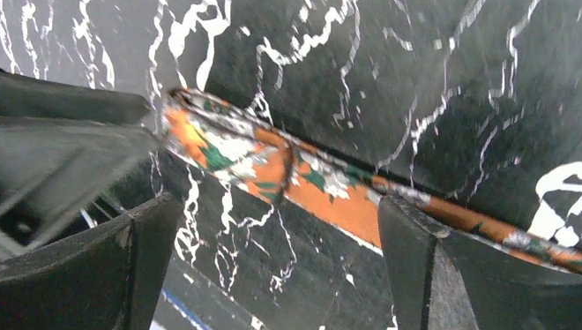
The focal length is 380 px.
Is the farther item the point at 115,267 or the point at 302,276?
the point at 302,276

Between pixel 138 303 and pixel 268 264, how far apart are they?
0.516 feet

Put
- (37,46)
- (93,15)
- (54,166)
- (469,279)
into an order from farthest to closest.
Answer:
1. (37,46)
2. (93,15)
3. (54,166)
4. (469,279)

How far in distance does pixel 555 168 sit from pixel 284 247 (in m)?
0.158

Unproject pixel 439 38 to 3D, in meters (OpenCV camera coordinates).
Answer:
(0.059, -0.050, 0.150)

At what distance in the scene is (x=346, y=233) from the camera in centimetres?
21.5

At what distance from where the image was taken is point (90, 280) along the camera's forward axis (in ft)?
0.285

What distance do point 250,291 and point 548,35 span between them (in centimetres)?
24.4

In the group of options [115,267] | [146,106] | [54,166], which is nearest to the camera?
[115,267]

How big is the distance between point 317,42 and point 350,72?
0.071ft

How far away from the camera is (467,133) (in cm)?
15.7

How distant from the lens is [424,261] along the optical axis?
0.100 metres

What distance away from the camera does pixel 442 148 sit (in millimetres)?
165

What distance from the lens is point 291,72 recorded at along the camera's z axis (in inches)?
7.74

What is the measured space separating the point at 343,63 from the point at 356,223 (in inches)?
3.06

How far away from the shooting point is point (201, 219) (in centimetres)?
29.3

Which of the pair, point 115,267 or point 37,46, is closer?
point 115,267

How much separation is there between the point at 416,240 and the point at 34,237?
17.5 centimetres

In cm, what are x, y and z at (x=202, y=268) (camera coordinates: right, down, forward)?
(-7.3, 8.6, 31.9)

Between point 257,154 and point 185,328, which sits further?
point 185,328

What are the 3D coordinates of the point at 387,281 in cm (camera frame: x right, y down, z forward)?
(5.3, 6.4, 21.1)

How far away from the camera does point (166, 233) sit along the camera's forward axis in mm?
138

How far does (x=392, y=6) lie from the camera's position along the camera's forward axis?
0.510ft
